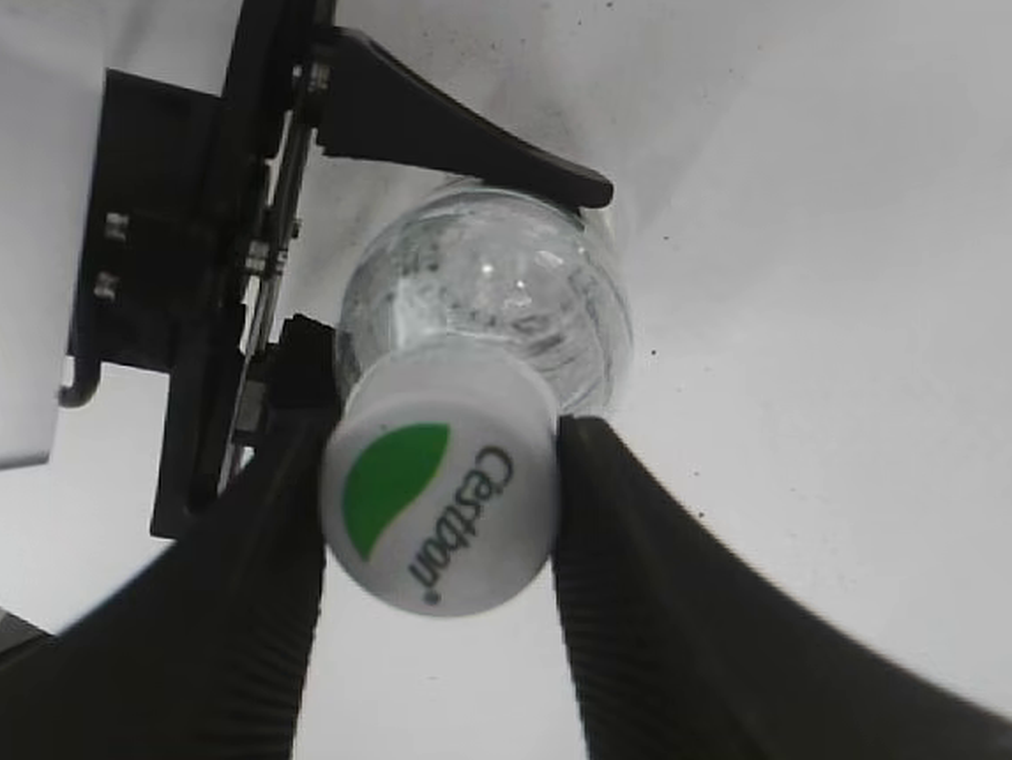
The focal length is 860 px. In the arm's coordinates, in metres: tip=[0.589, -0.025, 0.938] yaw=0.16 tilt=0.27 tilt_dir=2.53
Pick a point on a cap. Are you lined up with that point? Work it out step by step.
Cap: pixel (438, 508)
Going straight down, the gripper lands at: (442, 485)
Gap right in the picture: about 0.002 m
Gap up in the picture: about 0.006 m (measured in the arm's xy plane; from this camera angle, the point appears below the landing spot)
Picture right, in the arm's axes = (cos(yaw), sin(yaw)) = (cos(0.16), sin(0.16)) = (0.987, 0.159)
Picture up, in the arm's axes = (-sin(yaw), cos(yaw)) = (-0.159, 0.987)
Move = gap right * picture right + gap up * picture up = 0.002 * (0.987, 0.159) + 0.006 * (-0.159, 0.987) = (0.001, 0.006) m
Goal = tip + move = (0.589, -0.025) + (0.001, 0.006) = (0.590, -0.019) m
Length of the move = sqrt(0.001^2 + 0.006^2) = 0.006 m
Lined up (within 0.02 m)? 0.006 < 0.02, so yes
